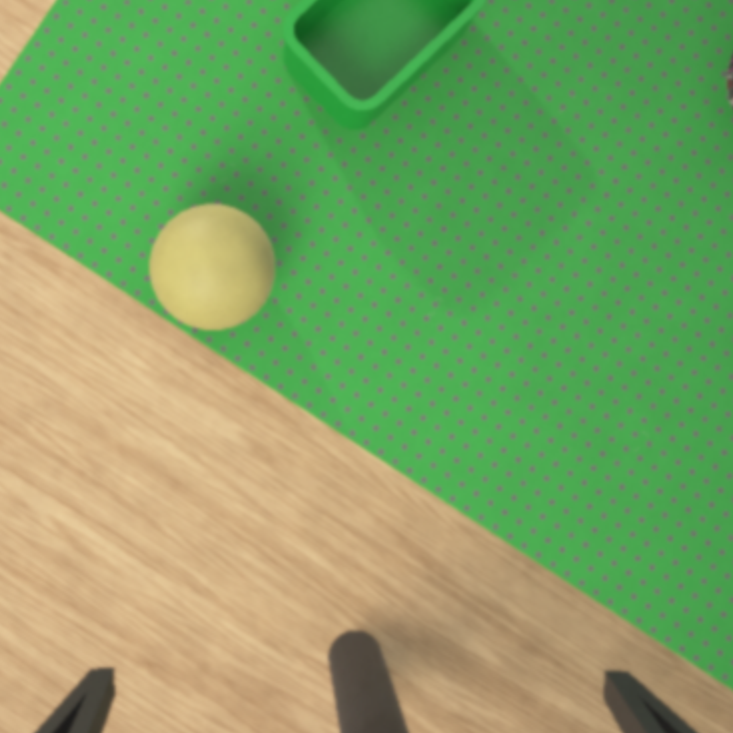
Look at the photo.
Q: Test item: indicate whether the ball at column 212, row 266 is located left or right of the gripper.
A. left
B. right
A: A. left
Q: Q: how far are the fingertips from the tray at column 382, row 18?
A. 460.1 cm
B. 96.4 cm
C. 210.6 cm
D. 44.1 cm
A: D. 44.1 cm
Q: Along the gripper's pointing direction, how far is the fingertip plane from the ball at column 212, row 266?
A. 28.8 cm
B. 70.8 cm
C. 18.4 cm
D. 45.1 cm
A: A. 28.8 cm
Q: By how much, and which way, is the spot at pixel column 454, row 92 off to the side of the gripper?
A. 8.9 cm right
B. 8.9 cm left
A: A. 8.9 cm right
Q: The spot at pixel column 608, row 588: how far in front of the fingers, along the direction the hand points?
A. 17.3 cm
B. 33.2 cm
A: B. 33.2 cm
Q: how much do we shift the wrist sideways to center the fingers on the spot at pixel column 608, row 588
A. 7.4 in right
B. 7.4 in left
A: A. 7.4 in right
